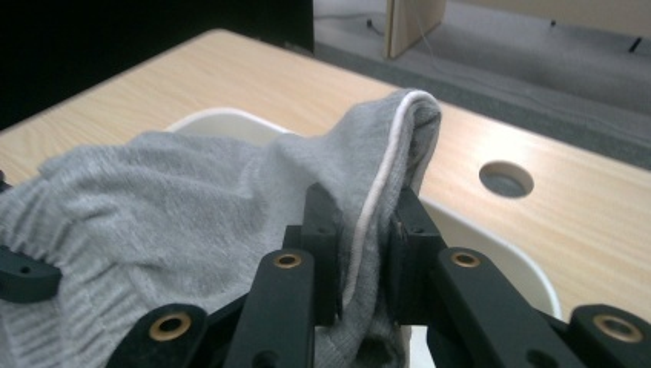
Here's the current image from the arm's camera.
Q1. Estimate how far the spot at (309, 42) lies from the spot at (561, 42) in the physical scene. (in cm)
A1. 143.3 cm

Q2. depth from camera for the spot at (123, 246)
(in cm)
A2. 12.9 cm

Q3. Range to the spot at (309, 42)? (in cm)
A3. 152.3 cm

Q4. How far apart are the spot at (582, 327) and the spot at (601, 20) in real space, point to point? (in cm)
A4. 152.7 cm

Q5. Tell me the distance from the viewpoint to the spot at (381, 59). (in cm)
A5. 183.2 cm

